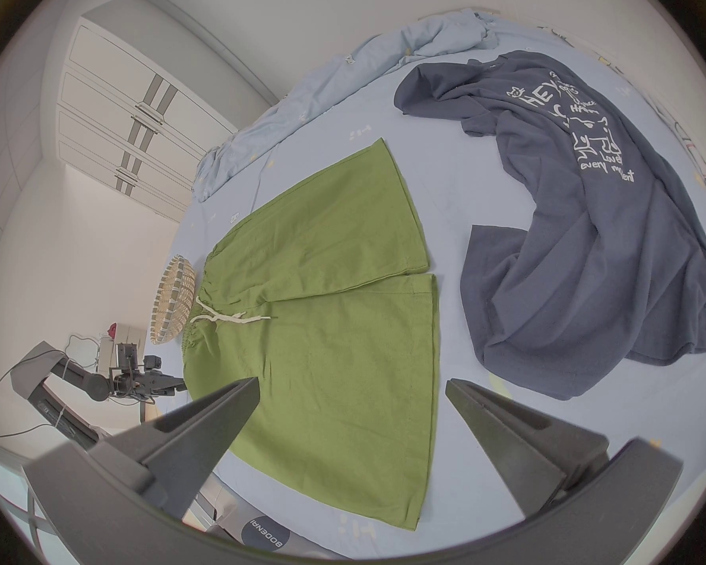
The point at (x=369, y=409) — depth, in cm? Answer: ~19.0 cm
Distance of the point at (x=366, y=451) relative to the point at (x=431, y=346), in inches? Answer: ~5.1 in
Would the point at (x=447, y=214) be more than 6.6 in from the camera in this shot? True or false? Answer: true
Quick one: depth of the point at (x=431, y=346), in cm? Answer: ~18.1 cm
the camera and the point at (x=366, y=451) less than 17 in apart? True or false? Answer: true
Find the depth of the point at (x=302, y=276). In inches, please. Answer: ~10.3 in
